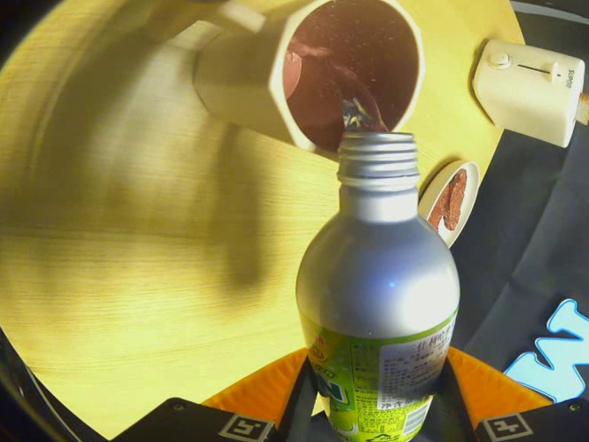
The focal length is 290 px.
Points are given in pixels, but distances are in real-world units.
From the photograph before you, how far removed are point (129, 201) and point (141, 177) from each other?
2.2 cm

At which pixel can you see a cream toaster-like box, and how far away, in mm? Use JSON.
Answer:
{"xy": [530, 90], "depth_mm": 252}

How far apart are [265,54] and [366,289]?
0.115 m

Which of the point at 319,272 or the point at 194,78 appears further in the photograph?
the point at 194,78

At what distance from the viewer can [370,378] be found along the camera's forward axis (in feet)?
0.295

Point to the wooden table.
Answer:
[96, 259]

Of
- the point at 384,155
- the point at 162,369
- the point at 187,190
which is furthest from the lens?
the point at 162,369

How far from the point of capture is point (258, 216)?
26.3 centimetres

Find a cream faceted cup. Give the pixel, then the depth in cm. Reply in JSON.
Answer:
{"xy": [264, 86], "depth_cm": 11.4}

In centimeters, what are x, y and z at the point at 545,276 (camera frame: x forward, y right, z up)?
(48.3, 57.7, -14.9)

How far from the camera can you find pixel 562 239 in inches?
18.03

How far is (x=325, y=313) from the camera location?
0.089m

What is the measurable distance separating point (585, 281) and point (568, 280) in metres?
0.050

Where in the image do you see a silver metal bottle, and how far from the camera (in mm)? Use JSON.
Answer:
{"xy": [376, 286], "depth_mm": 81}

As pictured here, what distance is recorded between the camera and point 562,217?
1.509 feet

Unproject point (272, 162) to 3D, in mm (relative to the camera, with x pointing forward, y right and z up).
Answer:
(247, -20, 57)

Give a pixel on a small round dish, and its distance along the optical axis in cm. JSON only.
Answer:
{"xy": [451, 202], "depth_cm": 44.1}

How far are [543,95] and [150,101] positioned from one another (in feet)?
1.413

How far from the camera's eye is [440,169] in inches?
15.84

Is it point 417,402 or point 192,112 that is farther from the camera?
point 192,112

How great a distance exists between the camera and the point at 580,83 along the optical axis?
7.97 inches

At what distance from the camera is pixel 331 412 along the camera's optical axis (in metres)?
0.120
